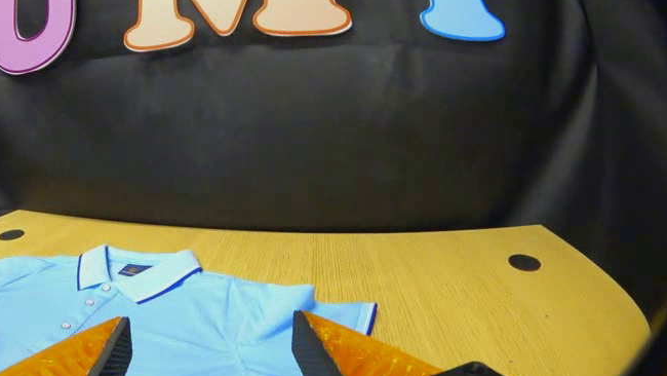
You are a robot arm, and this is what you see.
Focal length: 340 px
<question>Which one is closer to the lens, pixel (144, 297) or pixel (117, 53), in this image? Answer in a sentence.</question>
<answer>Measured from the camera, the closer of pixel (144, 297) and pixel (117, 53) is pixel (144, 297).</answer>
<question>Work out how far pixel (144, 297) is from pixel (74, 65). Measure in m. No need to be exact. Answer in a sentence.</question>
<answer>The real-world distance between pixel (144, 297) and pixel (74, 65) is approximately 0.45 m.</answer>
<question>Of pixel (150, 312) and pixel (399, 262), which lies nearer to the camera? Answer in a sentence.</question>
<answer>Of pixel (399, 262) and pixel (150, 312), the one nearer the lens is pixel (150, 312).</answer>
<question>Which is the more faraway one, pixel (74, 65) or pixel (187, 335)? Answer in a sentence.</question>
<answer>Of the pair pixel (74, 65) and pixel (187, 335), the one farther out is pixel (74, 65).</answer>
